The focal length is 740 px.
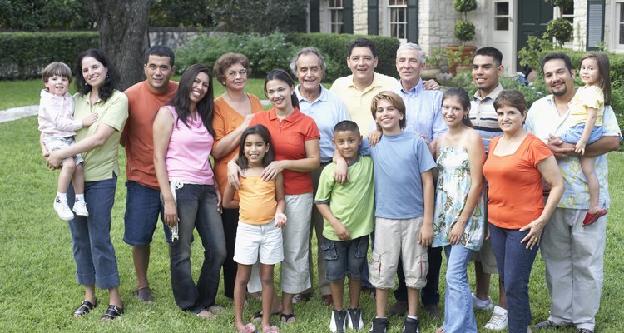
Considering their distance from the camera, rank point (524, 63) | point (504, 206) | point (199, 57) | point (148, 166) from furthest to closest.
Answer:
point (199, 57) → point (524, 63) → point (148, 166) → point (504, 206)

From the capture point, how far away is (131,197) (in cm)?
481

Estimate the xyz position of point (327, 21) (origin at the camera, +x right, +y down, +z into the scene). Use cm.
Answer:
(40, -374, 1906)

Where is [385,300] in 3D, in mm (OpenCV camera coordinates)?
(445, 812, 4469)

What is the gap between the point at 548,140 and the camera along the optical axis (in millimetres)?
4172

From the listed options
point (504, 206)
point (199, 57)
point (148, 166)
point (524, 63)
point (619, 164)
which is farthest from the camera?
point (199, 57)

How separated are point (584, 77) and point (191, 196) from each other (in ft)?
7.93

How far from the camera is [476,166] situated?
13.6ft

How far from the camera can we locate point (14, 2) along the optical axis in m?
19.5

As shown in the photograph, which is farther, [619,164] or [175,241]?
[619,164]

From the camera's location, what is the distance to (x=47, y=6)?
786 inches

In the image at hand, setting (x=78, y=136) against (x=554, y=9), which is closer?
(x=78, y=136)

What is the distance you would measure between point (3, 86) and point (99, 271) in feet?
41.4

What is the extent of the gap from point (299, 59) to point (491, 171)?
4.65 feet

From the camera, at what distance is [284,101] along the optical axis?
14.6ft

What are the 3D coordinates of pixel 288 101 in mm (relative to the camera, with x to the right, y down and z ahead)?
(-144, -391, 4477)

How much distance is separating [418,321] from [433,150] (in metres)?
1.06

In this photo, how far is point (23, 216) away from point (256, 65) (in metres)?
10.2

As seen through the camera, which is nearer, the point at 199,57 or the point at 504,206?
the point at 504,206

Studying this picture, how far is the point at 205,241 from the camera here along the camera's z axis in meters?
4.75

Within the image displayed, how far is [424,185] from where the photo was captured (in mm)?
4273

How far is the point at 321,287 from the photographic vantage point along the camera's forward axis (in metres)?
5.12

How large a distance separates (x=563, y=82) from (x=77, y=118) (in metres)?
2.91
